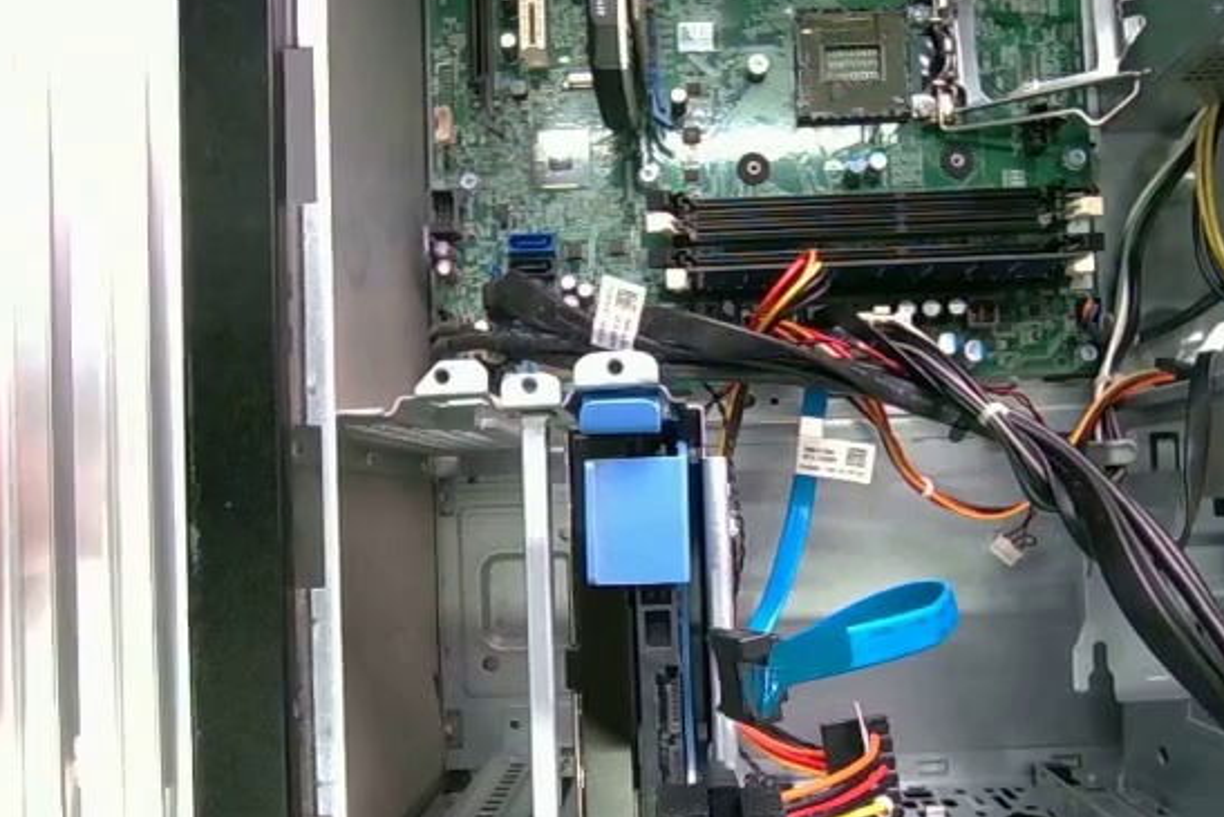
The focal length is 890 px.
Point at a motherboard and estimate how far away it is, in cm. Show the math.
Pixel: (674, 108)
Edge pixels: (430, 152), (1093, 152)
Size in the image = 1093 - 430 = 663 px
Physical size ~ 24.4 cm
Depth = focal length * physical size / size in the image = 890 * 24.4 / 663 = 32.8 cm
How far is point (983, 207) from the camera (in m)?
0.320
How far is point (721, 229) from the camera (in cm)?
31.9
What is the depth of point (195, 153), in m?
0.169
